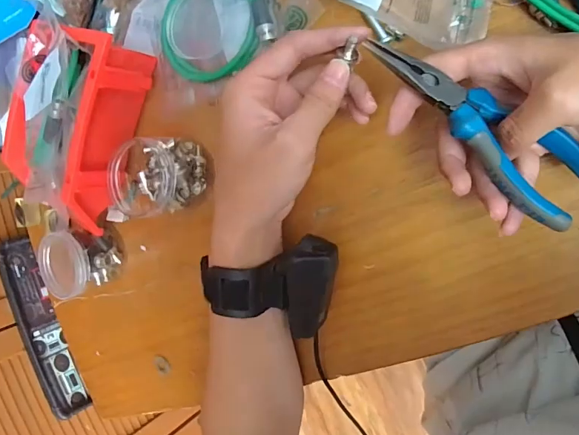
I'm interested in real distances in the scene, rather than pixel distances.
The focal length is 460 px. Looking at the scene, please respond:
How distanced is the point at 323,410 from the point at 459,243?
1.033 metres

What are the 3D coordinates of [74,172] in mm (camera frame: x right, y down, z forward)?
(-179, -41, 349)

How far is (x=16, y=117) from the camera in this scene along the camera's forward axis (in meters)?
0.382

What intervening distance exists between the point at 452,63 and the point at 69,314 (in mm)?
484

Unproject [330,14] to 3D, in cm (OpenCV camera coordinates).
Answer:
(2.8, -15.5, 32.3)

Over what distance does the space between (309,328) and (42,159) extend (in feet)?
0.849

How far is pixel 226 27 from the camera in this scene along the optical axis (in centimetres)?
35.5

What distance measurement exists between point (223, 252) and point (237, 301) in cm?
3.5

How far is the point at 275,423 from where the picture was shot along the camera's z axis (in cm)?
33.6

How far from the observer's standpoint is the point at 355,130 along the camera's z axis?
33.9 centimetres

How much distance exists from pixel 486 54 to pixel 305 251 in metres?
0.167

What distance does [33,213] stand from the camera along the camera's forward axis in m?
0.496

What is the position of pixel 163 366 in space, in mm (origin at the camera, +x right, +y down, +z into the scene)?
(-130, 148, 436)

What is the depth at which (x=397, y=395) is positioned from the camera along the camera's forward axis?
3.777 ft

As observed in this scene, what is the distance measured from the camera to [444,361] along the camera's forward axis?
0.462 meters

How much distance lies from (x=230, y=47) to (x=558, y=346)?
1.287ft

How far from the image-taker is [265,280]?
1.029 ft

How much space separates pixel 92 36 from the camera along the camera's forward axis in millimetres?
328
